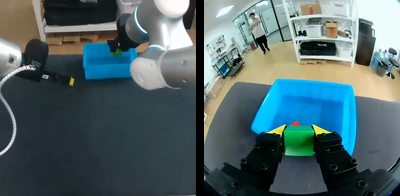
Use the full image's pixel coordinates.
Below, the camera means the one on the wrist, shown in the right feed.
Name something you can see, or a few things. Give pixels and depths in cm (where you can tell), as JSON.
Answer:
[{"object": "red cube", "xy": [295, 124]}, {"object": "box", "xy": [306, 84], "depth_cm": 23.5}, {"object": "green cube", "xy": [298, 141], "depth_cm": 8.9}]

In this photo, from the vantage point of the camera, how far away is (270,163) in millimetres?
48

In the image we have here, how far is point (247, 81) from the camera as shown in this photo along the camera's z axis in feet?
5.52

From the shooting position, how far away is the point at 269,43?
291.3 cm

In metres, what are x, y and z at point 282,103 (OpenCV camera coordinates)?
(-0.065, 0.017, 0.285)

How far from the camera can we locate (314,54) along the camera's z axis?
1.48m

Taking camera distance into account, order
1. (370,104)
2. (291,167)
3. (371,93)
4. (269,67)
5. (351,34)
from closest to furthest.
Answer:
(291,167)
(370,104)
(371,93)
(351,34)
(269,67)

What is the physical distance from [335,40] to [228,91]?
1873 millimetres

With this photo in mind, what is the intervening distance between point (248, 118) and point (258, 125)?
0.441ft

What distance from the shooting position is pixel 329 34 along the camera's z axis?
3.322 ft

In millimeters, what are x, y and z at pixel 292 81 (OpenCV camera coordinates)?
(-27, -47, 243)

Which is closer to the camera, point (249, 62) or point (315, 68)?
point (315, 68)

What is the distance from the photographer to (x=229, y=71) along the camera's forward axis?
7.286ft

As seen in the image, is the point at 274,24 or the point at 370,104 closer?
the point at 370,104

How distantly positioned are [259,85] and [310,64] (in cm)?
141.7

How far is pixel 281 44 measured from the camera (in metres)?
2.63

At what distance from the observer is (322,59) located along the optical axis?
156.4 centimetres

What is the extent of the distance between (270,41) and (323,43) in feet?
8.55
